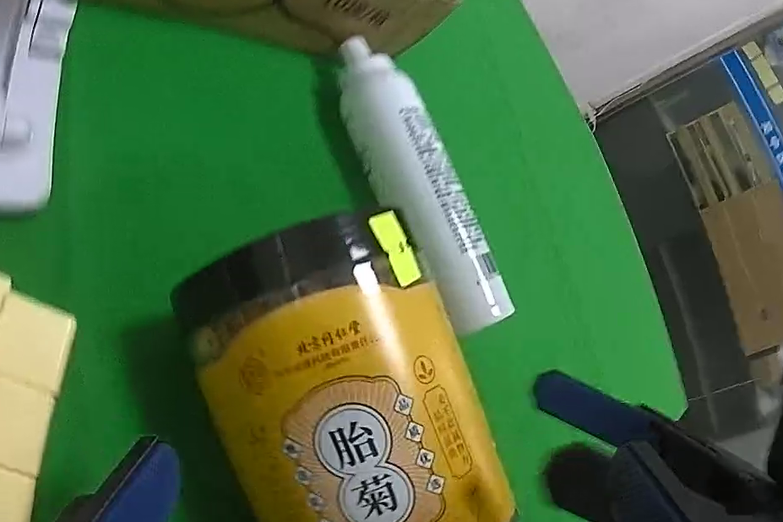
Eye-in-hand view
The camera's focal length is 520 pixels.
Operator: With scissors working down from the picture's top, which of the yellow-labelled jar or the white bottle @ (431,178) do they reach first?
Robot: the white bottle
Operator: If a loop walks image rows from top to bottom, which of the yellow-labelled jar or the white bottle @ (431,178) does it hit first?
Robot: the white bottle
